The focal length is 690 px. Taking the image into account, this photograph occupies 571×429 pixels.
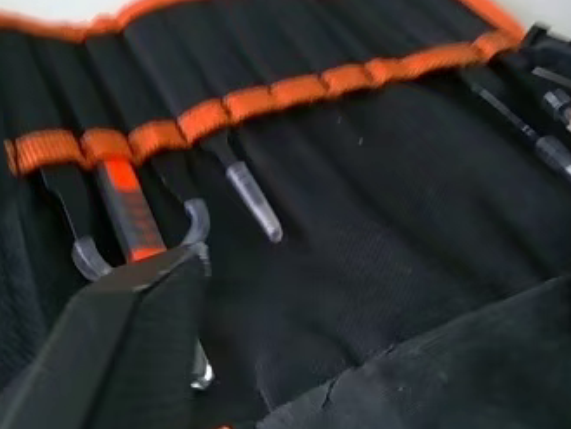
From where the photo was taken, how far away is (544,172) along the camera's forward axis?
7.38 inches

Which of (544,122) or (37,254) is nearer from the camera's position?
(37,254)

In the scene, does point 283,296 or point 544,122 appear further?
point 544,122

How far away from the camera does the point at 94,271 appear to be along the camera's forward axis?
6.21 inches

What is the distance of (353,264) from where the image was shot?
0.536 feet

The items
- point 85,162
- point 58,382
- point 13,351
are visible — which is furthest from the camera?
point 85,162

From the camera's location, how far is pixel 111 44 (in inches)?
8.52

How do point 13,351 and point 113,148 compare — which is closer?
point 13,351

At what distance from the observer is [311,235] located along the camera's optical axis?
0.170 m

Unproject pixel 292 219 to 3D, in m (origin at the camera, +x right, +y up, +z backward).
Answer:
(0.002, -0.001, -0.174)

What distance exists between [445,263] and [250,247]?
0.047 metres

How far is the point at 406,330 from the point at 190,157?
78 mm

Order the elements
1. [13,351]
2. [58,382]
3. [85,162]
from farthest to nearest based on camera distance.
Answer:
[85,162], [13,351], [58,382]

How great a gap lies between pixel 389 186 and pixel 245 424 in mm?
75

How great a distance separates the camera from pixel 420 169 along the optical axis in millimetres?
186

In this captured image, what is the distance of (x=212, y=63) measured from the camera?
21.0 cm

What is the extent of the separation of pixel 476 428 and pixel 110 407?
90 mm

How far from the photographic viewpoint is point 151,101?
20.2cm

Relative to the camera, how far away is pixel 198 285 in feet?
0.353

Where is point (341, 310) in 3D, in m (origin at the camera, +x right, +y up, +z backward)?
(0.013, -0.022, -0.155)

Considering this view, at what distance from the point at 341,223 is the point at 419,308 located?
3.0 centimetres

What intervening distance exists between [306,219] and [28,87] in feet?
0.292

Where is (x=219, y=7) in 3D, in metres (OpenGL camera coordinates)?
(-0.022, 0.069, -0.229)
